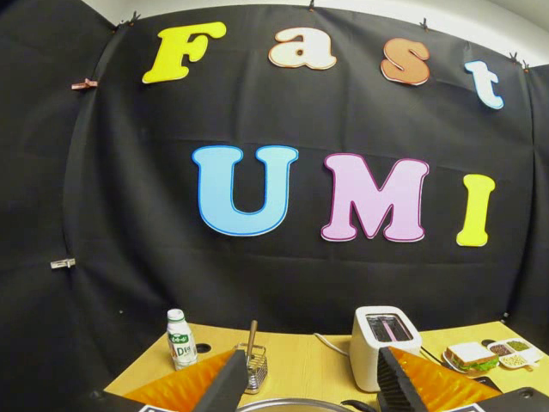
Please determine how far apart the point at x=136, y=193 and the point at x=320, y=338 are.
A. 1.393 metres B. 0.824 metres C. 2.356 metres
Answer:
B.
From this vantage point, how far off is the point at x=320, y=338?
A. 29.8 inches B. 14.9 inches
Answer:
A.
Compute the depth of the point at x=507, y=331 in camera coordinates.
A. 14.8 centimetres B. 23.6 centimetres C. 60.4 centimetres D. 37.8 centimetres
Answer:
C.
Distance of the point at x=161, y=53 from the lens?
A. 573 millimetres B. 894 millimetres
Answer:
B.
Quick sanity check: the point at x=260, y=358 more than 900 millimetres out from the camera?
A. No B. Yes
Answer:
A.
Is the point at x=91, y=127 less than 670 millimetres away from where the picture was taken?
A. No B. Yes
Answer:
A.
